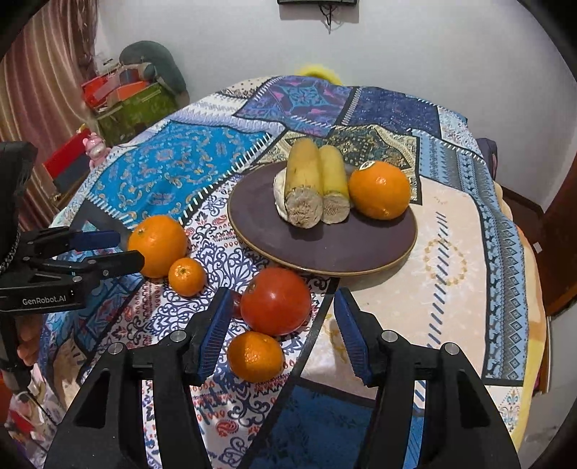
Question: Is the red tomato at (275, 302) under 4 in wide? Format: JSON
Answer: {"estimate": true}

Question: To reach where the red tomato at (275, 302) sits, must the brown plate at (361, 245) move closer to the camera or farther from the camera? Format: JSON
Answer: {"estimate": "closer"}

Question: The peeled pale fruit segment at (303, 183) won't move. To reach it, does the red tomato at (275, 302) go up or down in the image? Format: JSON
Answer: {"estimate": "up"}

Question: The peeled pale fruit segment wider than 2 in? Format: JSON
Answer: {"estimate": false}

